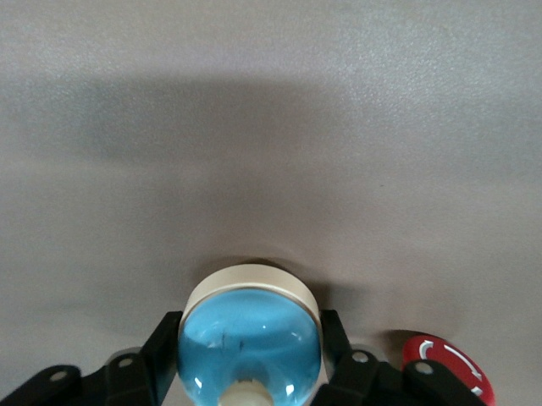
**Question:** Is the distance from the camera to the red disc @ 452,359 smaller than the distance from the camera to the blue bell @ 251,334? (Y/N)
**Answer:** N.

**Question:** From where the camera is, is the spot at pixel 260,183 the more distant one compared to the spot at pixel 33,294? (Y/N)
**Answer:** N.

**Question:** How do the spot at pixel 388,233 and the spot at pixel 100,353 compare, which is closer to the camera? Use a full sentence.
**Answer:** Depth-wise, of the spot at pixel 388,233 and the spot at pixel 100,353, the nearer is the spot at pixel 388,233.

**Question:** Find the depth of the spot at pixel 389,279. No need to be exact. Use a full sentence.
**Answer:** The distance between the lens and the spot at pixel 389,279 is 151 mm.

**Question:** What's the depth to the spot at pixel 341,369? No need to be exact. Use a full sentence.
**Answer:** In this image, the depth of the spot at pixel 341,369 is roughly 105 mm.

